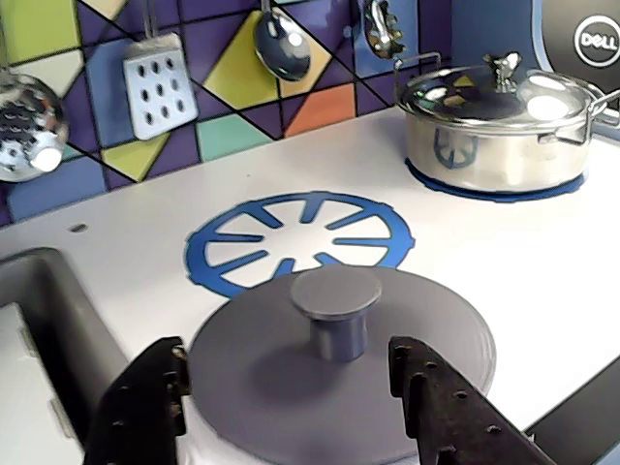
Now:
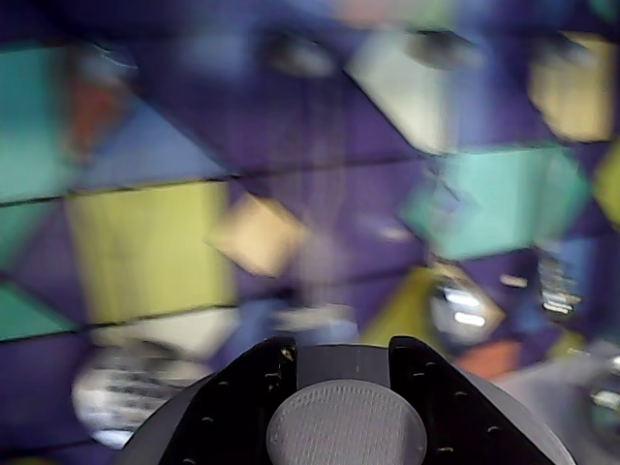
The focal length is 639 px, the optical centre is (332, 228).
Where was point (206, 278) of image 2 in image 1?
out of view
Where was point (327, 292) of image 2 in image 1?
[165, 30]
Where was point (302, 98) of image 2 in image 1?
out of view
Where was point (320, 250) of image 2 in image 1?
out of view
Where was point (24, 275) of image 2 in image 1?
out of view
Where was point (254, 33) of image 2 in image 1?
out of view
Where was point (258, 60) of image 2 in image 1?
out of view
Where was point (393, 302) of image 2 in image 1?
[230, 41]
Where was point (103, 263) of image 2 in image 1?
out of view
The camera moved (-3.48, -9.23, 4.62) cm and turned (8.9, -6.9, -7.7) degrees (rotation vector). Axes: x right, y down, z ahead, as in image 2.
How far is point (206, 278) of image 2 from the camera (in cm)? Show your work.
Match in image 1: out of view, so can't triangulate
Depth by eye ≈ 27.9 cm
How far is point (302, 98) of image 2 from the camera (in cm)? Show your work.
Match in image 1: out of view, so can't triangulate
Depth by eye ≈ 26.7 cm
